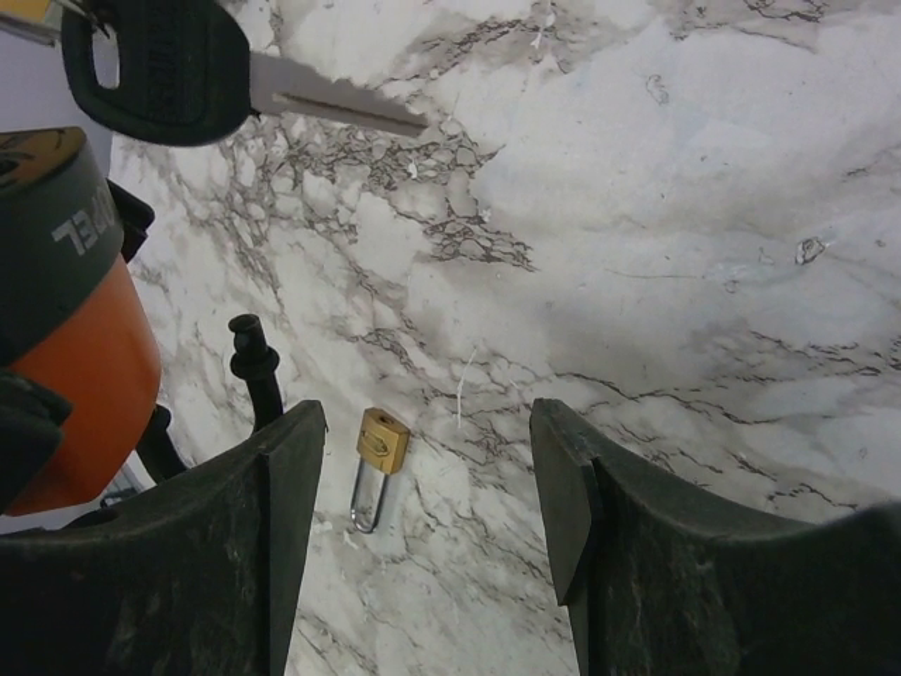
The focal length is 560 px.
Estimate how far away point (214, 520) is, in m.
0.08
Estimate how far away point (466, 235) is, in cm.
26.5
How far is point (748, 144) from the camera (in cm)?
18.3
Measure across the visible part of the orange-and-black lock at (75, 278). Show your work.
Physical size ≈ 5.3 cm
Opposite edges: (68, 128), (86, 501)
Size in pixels = √((86 − 68)² + (501 − 128)²) = 373 px
